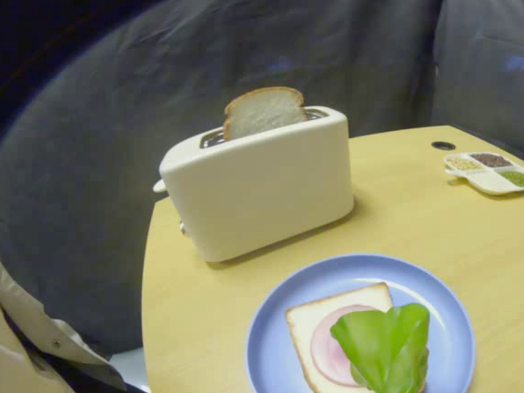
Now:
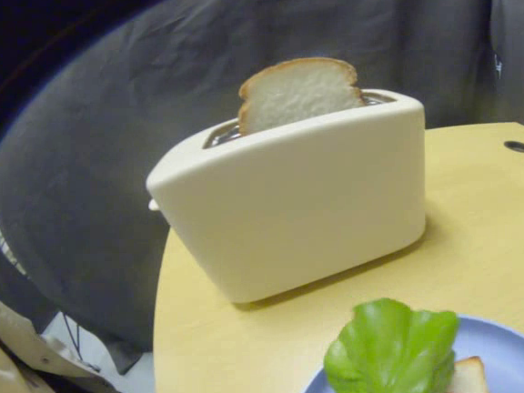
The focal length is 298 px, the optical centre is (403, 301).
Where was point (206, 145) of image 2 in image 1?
[200, 146]
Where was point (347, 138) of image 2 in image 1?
[294, 143]
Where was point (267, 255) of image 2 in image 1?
[238, 224]
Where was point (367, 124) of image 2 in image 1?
[309, 133]
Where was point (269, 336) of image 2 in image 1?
[236, 286]
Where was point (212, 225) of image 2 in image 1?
[203, 200]
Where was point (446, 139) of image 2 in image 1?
[382, 142]
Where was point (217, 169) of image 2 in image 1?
[208, 163]
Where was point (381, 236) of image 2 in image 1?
[318, 211]
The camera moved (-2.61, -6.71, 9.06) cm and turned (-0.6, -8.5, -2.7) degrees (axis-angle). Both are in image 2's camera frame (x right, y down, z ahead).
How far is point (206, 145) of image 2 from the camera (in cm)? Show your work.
Same point in image 1: (200, 146)
Lens distortion: too large to triangulate
Estimated depth ≈ 16.0 cm
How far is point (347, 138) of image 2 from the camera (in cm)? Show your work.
Same point in image 1: (294, 143)
Lens distortion: too large to triangulate
Estimated depth ≈ 16.0 cm
